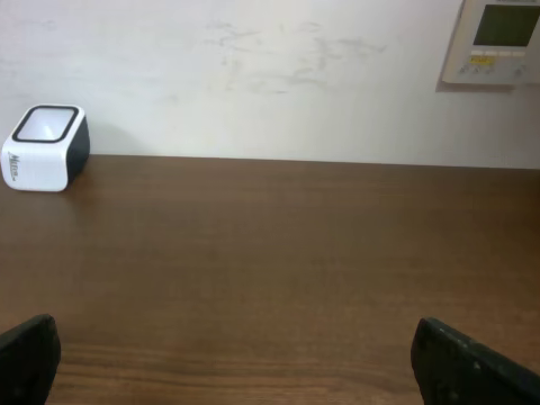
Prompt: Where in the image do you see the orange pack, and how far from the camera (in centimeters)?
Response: I can't find the orange pack in this picture.

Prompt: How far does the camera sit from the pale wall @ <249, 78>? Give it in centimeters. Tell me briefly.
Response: The scene depth at the pale wall @ <249, 78> is 56.4 cm.

